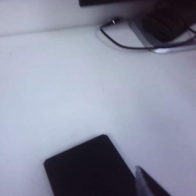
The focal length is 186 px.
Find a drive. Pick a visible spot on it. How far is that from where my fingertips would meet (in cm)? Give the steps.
Where the fingertips would meet: at (63, 174), depth ≈ 9.5 cm
Drive: at (89, 171), depth ≈ 19.8 cm
Forward = object depth − fingertip depth = 19.8 − 9.5 = 10.3 cm
Right of the fingertips ≈ 1.7 cm
Down from the fingertips ≈ 3.8 cm
Straight-line distance = √(forward² + right² + down²) = √(10.3² + 1.7² + 3.8²) = 11.1 cm
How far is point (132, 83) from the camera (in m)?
0.300
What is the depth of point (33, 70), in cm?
32.5
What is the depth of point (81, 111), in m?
0.264
